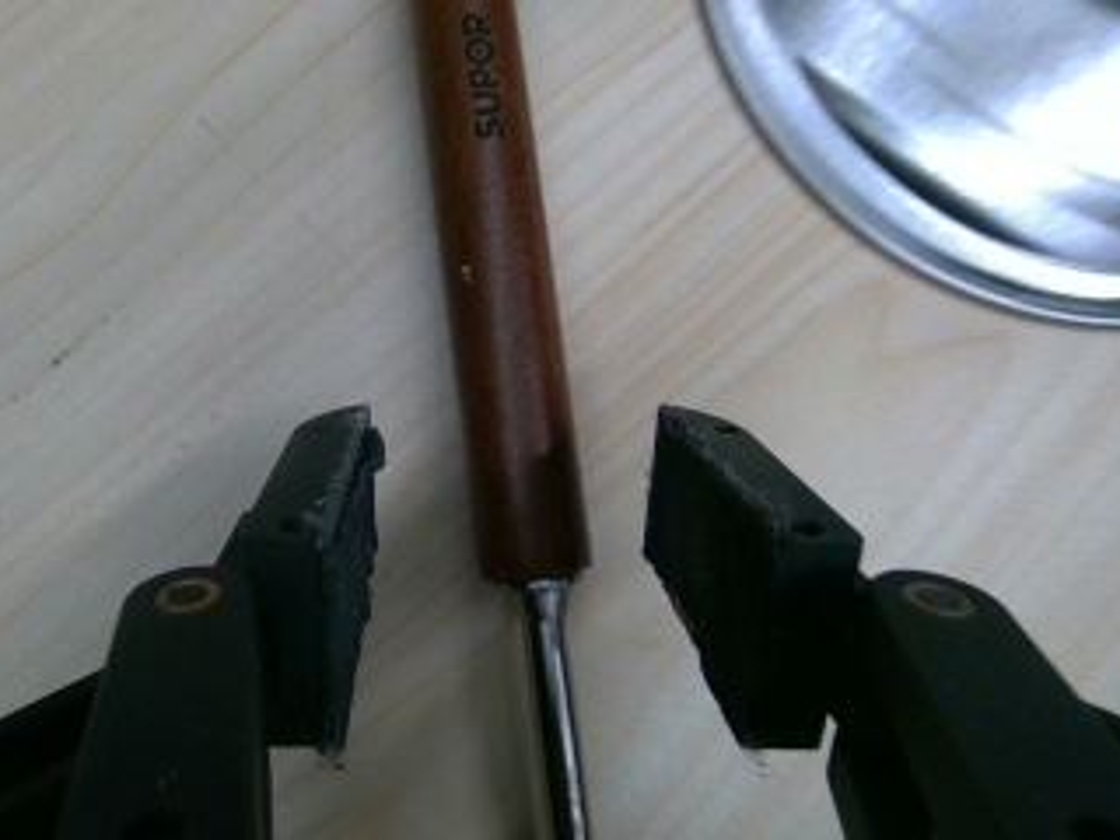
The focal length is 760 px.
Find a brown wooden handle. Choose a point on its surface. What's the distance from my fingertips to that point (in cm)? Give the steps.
Where the fingertips would meet: at (513, 470), depth: about 11.4 cm
Brown wooden handle: at (502, 295), depth: about 12.2 cm
Forward = object depth - fingertip depth = 12.2 - 11.4 = 0.8 cm
Right of the fingertips: about -0.1 cm
Down from the fingertips: about -2.7 cm
Straight-line distance = sqrt(forward^2 + right^2 + down^2) = sqrt(0.8^2 + (-0.1)^2 + (-2.7)^2) = 2.8 cm
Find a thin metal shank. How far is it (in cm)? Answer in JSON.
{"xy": [554, 701], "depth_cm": 11.5}
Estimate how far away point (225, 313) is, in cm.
13.1
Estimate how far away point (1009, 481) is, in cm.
13.1
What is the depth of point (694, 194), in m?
0.136
